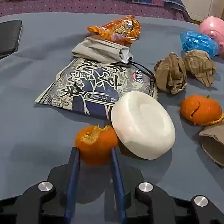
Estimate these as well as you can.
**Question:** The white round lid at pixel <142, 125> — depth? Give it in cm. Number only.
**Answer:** 13.3

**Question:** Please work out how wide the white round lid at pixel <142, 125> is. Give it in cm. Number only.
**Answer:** 5.7

